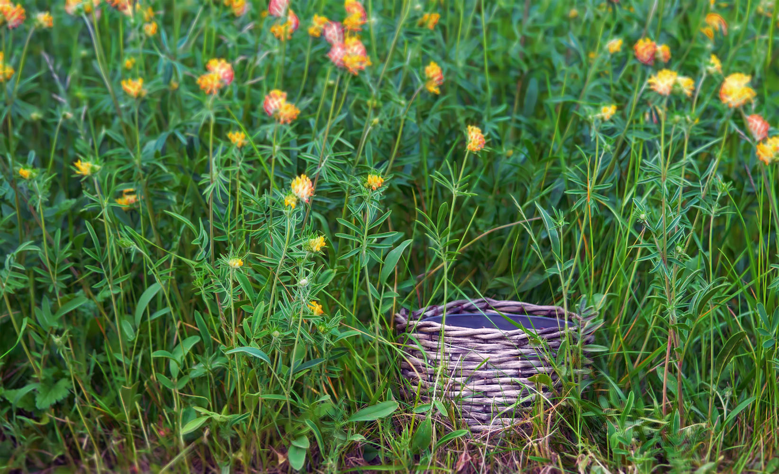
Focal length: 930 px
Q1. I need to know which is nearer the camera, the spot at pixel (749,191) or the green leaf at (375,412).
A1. The green leaf at (375,412), by the look of it.

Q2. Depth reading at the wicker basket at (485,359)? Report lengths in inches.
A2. Somewhere near 35.8 inches.

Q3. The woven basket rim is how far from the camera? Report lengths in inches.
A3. The camera is 40.6 inches from the woven basket rim.

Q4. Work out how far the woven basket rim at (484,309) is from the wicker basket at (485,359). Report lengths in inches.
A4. About 5.1 inches apart.

